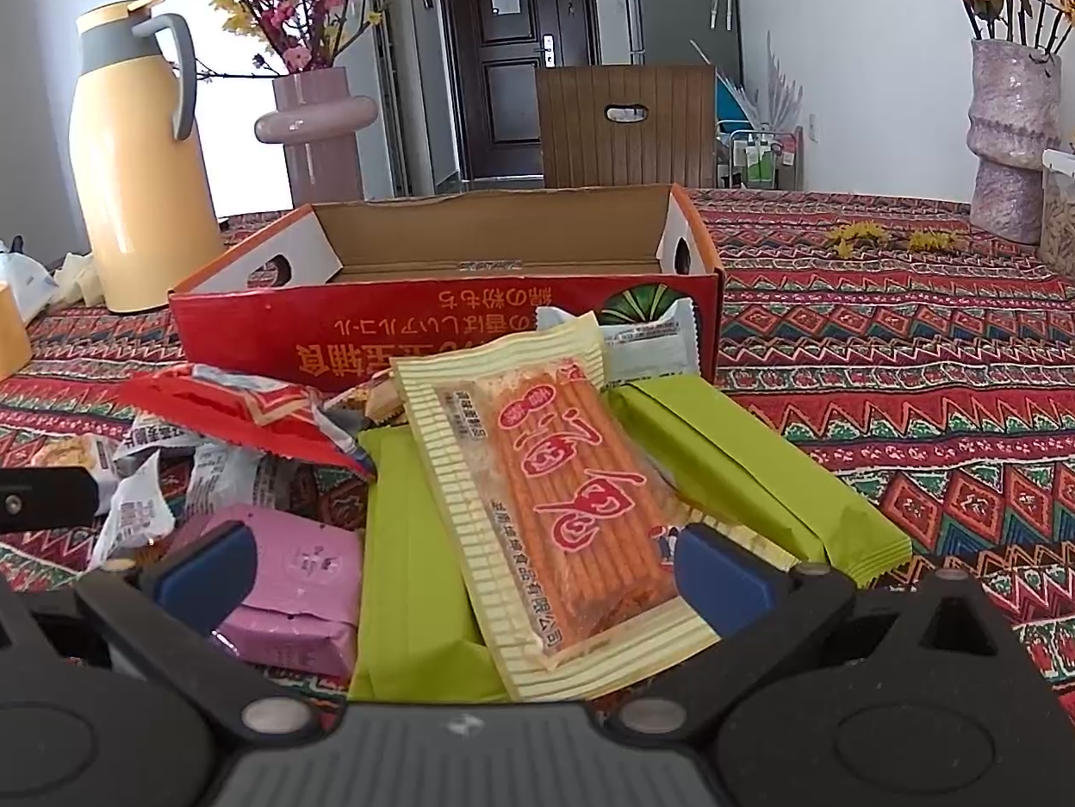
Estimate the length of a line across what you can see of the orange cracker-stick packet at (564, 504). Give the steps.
Physical span ≈ 6.8 cm
Opposite edges: (456, 542), (657, 473)
Span in pixels = √((657 − 456)² + (542 − 473)²) = 213 px
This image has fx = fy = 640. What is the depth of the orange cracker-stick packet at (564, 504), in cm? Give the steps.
Distance = focal length × physical span ÷ span in pixels = 640 × 6.8 ÷ 213 = 20.4 cm
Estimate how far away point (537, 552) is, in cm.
19.6
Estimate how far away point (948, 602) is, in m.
0.066
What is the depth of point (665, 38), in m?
2.736
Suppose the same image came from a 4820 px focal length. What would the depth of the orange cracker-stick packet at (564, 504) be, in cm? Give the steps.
Distance = focal length × physical span ÷ span in pixels = 4820 × 6.8 ÷ 213 = 153.9 cm
